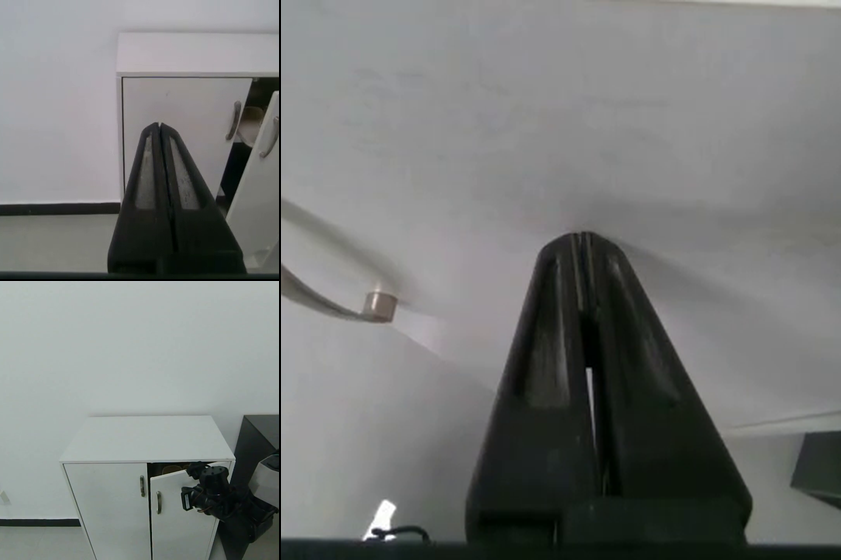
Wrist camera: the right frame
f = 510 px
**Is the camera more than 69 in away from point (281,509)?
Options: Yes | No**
No

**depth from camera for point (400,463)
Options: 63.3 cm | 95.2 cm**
95.2 cm

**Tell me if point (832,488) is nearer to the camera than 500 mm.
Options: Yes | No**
No

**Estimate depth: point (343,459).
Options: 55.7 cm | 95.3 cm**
95.3 cm

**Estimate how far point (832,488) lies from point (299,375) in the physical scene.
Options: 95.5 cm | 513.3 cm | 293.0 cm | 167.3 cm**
95.5 cm

